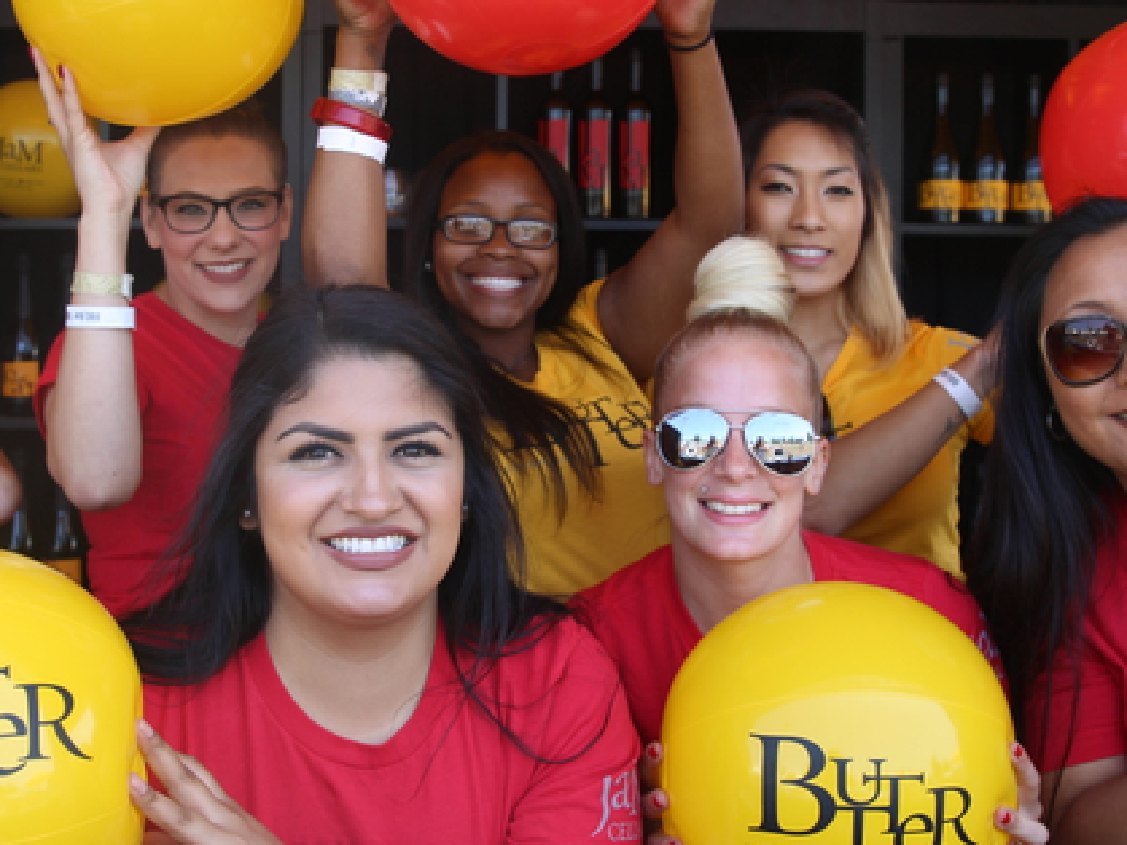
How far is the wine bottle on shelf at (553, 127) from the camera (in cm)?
344.5
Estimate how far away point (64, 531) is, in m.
3.535
